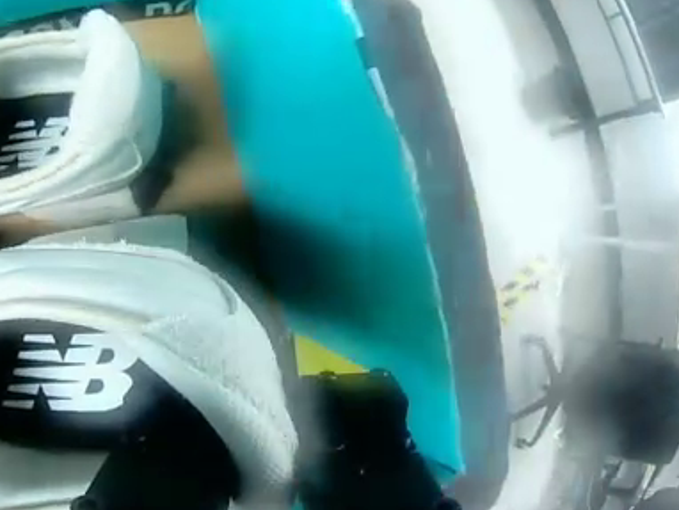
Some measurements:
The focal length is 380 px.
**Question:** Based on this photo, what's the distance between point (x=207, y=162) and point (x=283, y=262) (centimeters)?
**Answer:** 7.9cm

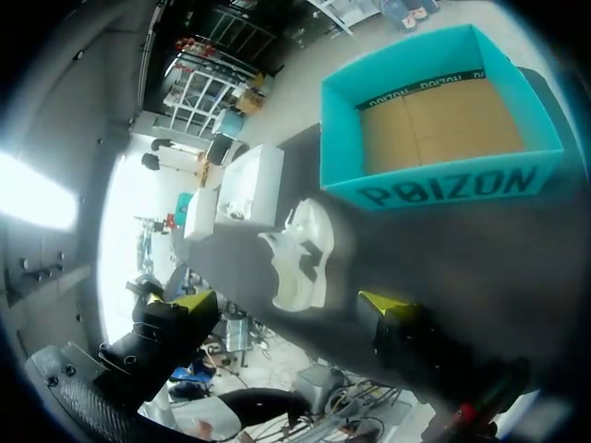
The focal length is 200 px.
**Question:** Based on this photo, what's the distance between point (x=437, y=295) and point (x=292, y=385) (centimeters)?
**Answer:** 184.1cm

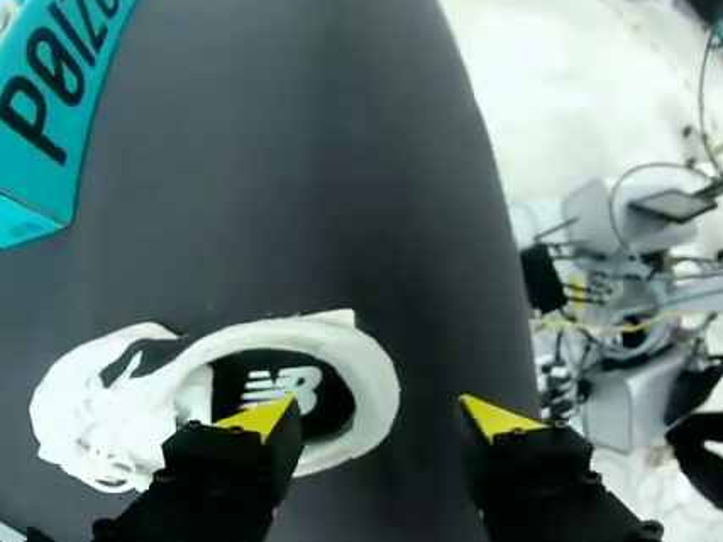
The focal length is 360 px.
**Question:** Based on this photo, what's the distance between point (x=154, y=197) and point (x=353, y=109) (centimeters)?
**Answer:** 18.5cm

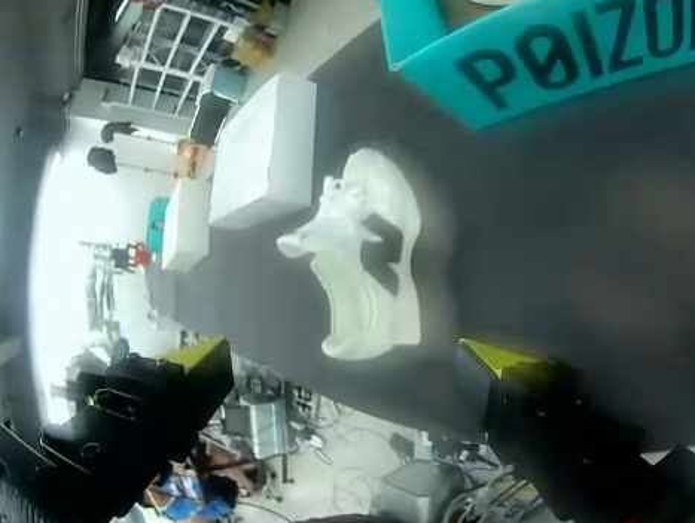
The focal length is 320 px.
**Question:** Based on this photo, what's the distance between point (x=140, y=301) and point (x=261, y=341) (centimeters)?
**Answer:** 388.0cm

